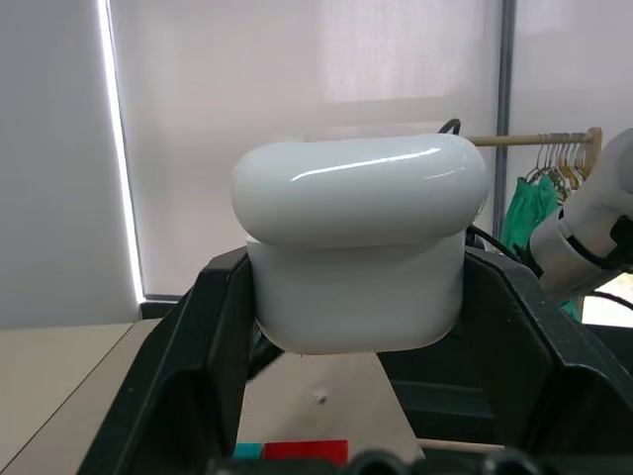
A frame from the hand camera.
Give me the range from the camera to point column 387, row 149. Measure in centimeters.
7.7
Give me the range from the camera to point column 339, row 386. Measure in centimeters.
44.4
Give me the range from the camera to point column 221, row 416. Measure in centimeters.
6.5
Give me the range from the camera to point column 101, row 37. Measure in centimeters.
103.4
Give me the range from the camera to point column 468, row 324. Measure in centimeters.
9.0
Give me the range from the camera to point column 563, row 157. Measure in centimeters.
85.3
